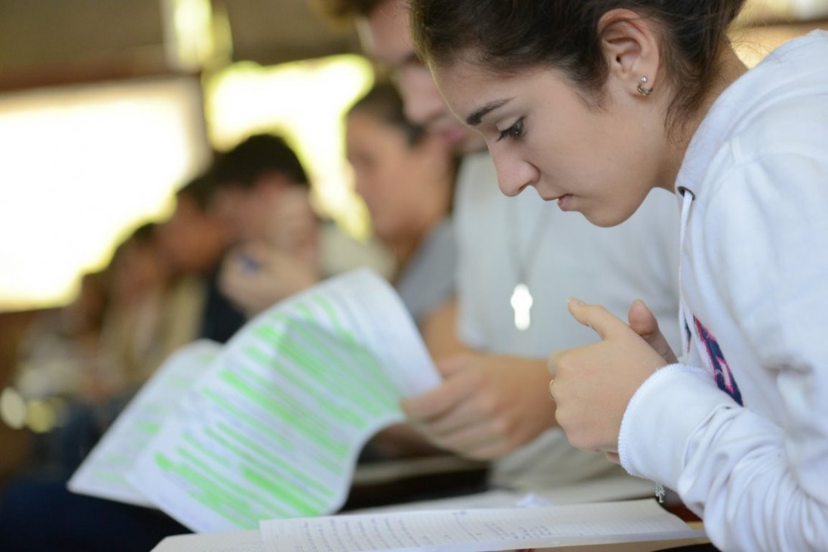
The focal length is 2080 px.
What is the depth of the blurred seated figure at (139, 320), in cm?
445.1
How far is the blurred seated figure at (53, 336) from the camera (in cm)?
489.5
